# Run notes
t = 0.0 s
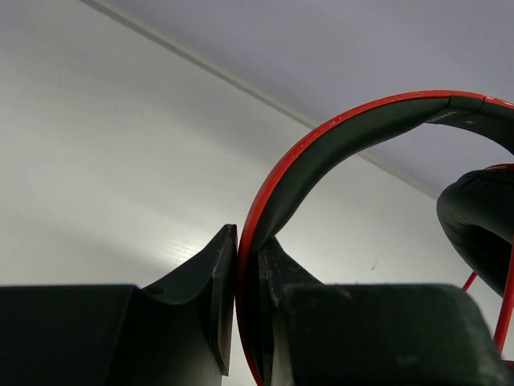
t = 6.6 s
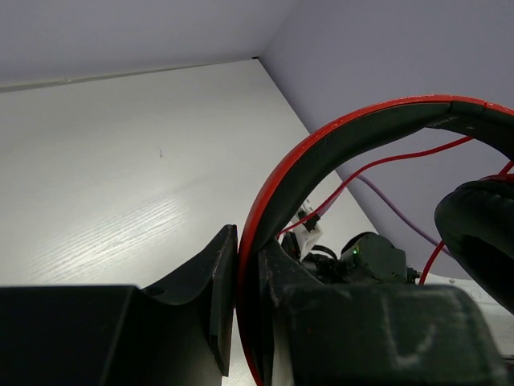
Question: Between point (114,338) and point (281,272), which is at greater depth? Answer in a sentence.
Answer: Point (281,272) is farther.

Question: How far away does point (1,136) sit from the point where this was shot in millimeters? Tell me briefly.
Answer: About 479 millimeters from the camera.

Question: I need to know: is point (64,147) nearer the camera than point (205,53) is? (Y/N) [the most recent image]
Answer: Y

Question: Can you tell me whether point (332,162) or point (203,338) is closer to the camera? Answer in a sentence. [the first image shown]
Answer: Pretty sure it's point (203,338).

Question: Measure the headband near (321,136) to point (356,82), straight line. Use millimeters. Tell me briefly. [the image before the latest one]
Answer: Roughly 387 millimeters.

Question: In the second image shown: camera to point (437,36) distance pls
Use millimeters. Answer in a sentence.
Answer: It's about 643 millimeters away.

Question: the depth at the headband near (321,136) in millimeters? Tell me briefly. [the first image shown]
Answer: 117 millimeters, roughly.

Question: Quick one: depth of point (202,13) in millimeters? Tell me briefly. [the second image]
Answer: 645 millimeters, roughly.

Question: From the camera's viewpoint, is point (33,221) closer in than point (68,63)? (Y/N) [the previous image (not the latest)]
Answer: Y

